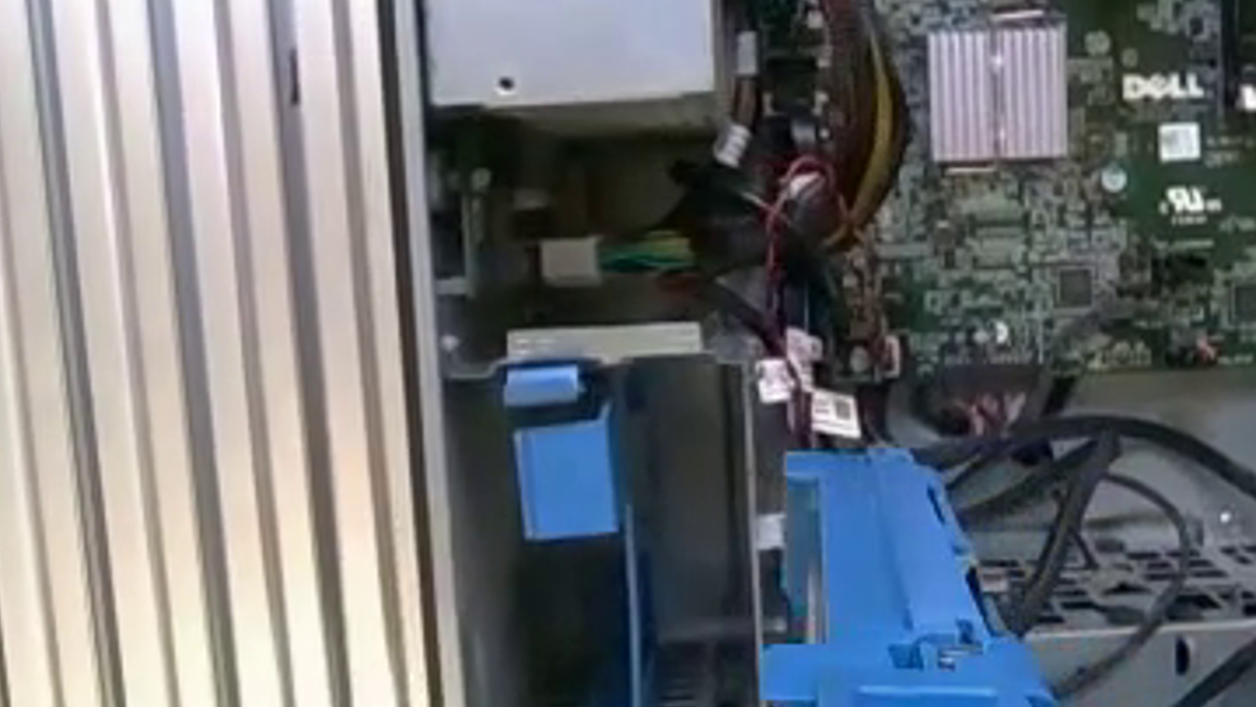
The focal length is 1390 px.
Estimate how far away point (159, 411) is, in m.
0.49
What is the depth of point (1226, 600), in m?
0.42
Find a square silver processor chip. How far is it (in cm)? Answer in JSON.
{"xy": [991, 75], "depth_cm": 45.3}
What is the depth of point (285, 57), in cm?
48.4
